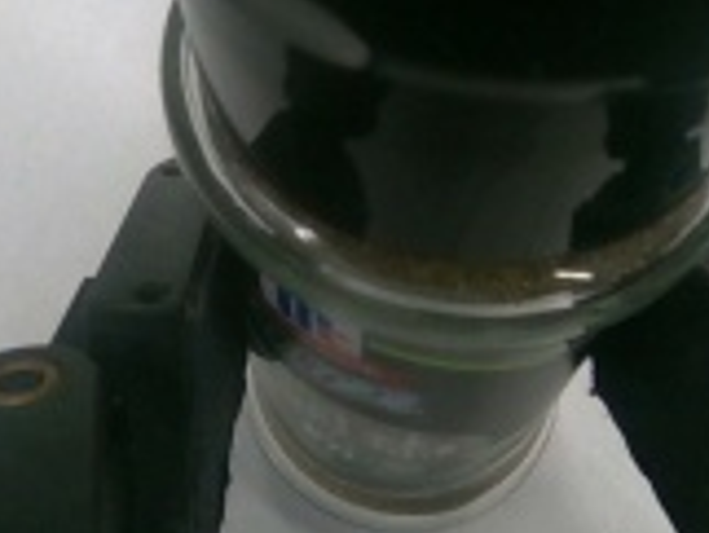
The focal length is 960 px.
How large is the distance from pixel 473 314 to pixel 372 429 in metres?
0.024

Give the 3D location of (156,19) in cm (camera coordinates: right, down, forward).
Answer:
(-3.5, -4.4, 16.6)

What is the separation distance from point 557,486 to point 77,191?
0.086 meters

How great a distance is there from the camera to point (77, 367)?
6.8 centimetres

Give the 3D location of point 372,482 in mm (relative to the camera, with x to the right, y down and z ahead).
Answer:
(2, 21, 98)

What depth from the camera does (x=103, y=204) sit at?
0.499 ft

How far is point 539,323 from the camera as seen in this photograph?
6.4 centimetres

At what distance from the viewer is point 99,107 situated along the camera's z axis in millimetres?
159

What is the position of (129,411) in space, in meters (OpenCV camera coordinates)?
(-0.017, 0.011, 0.073)

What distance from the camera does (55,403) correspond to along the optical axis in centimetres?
6.5

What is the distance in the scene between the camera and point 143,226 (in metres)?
0.083

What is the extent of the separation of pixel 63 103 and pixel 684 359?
11.5 cm

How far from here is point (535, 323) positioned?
0.209ft

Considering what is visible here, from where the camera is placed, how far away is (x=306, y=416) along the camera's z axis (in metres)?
0.091

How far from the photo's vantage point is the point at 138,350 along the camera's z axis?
0.072m
